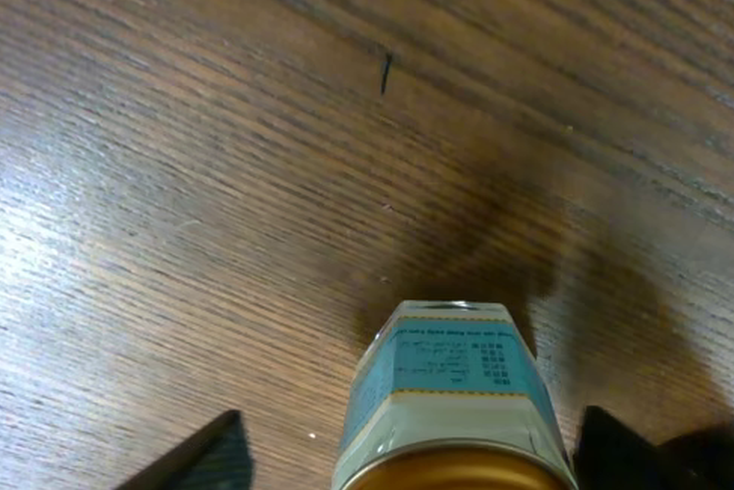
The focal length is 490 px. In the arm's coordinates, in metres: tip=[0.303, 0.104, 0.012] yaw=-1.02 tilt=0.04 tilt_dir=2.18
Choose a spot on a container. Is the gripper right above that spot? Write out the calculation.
Container: at (451, 465)
Where the gripper would land: (419, 359)
Error right in the image ≈ 0.007 m
Error up in the image ≈ 0.017 m, after correcting for the viewing angle (in raw pixels, the point is below the landing spot)
Image right, in the arm's axes = (cos(yaw), sin(yaw)) = (cos(-1.02), sin(-1.02)) = (0.523, -0.852)
Image up, in the arm's axes = (-sin(yaw), cos(yaw)) = (0.852, 0.523)
Move = error right * image right + error up * image up = 0.007 * (0.523, -0.852) + 0.017 * (0.852, 0.523) = (0.018, 0.003) m
Goal = tip + move = (0.303, 0.104) + (0.018, 0.003) = (0.321, 0.107) m
Distance to move = sqrt(0.018^2 + 0.003^2) = 0.018 m
Lined up (within 0.02 m)? 0.018 < 0.02, so yes
